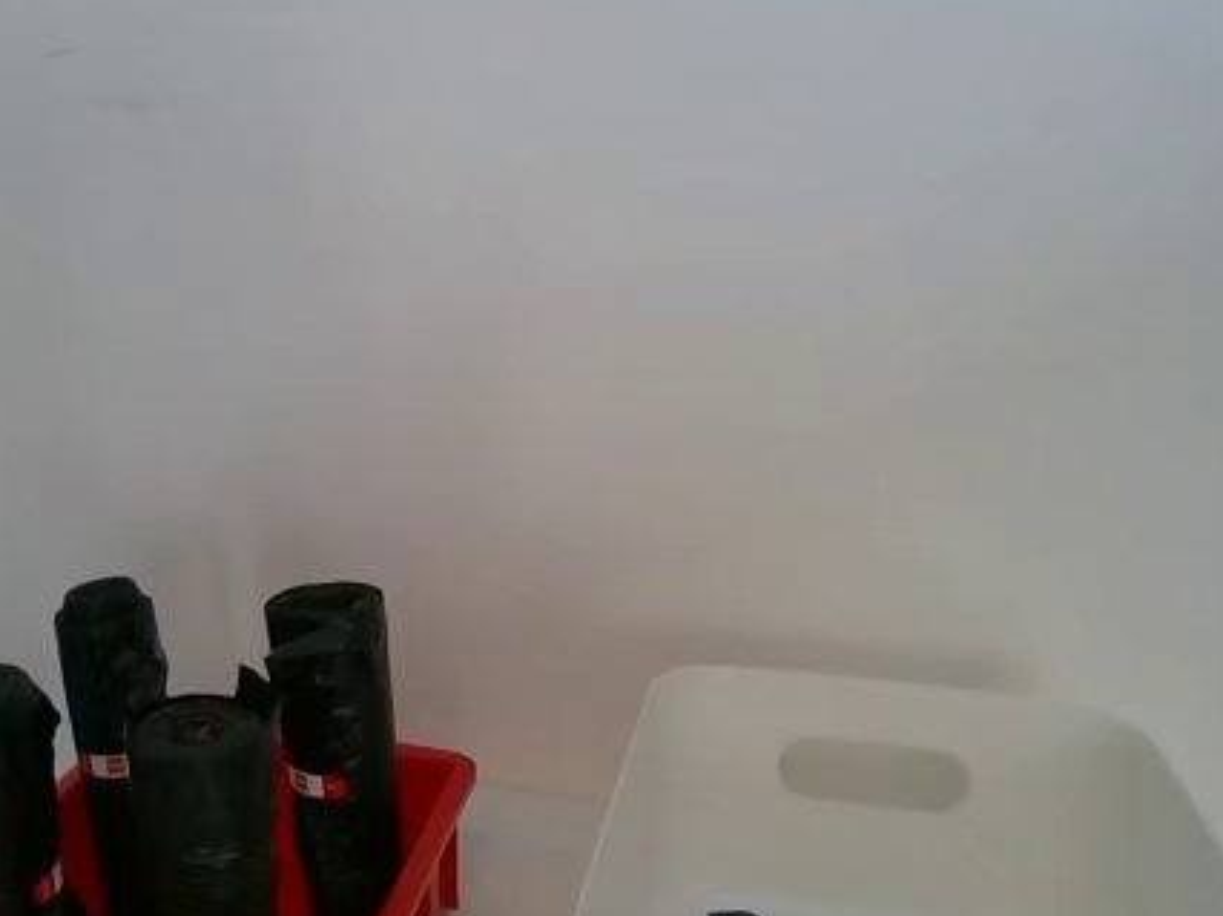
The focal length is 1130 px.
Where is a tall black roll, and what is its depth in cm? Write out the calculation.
Location: (202, 750)
Opposite edges: (155, 901), (272, 898)
Size in pixels = √((272 - 155)² + (901 - 898)²) = 117 px
True size ≈ 3.6 cm
Depth = focal length · true size / size in pixels = 1130 · 3.6 / 117 = 34.8 cm
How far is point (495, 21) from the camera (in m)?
0.488
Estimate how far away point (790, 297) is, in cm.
49.5
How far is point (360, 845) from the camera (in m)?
0.464
